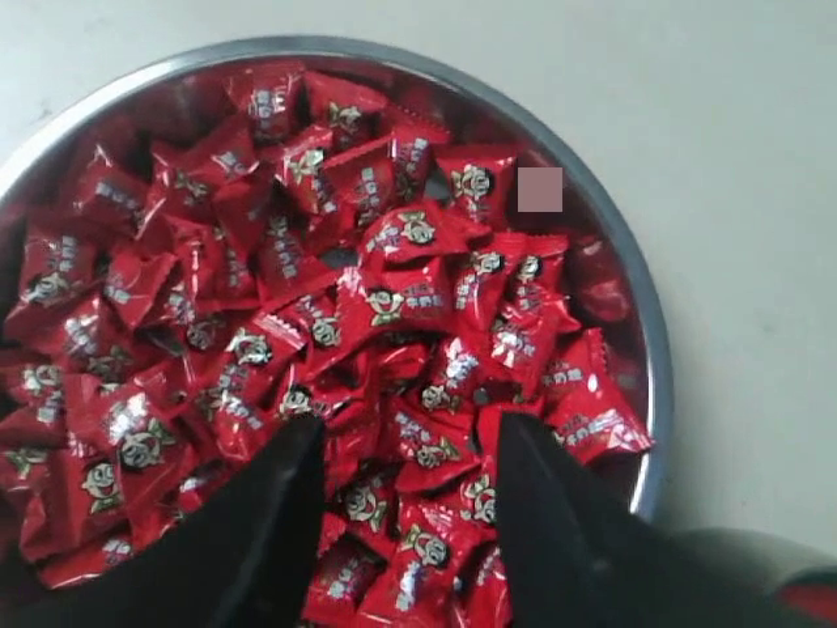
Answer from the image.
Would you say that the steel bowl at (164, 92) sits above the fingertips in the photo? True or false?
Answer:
True
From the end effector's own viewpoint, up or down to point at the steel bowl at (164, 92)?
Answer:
up
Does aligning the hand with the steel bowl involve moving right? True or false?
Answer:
False
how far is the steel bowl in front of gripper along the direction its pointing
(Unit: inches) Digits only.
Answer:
5.4
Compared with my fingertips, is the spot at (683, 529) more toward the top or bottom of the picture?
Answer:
Bottom
